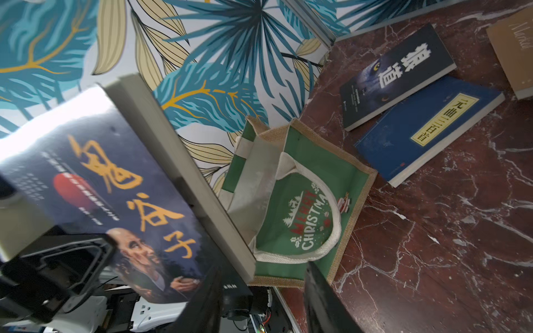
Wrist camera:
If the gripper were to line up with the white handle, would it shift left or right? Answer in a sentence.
With respect to the fingers, the white handle is located on the right.
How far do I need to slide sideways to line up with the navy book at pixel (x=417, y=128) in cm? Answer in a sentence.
The left/right gap between the gripper fingers and the navy book at pixel (x=417, y=128) measures 28.4 centimeters to the right.
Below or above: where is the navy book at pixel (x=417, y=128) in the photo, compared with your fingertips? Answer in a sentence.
In the photo, the navy book at pixel (x=417, y=128) is above the fingertips.
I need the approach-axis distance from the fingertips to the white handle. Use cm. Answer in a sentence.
The approach-axis offset between the TCP and the white handle is 18.2 centimeters.
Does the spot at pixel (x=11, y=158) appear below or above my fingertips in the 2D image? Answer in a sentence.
In the 2D image, the spot at pixel (x=11, y=158) is above the fingertips.
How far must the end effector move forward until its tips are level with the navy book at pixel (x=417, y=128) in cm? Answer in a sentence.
Along the tool axis, the navy book at pixel (x=417, y=128) sits beyond the tool tip by 27.5 centimeters.
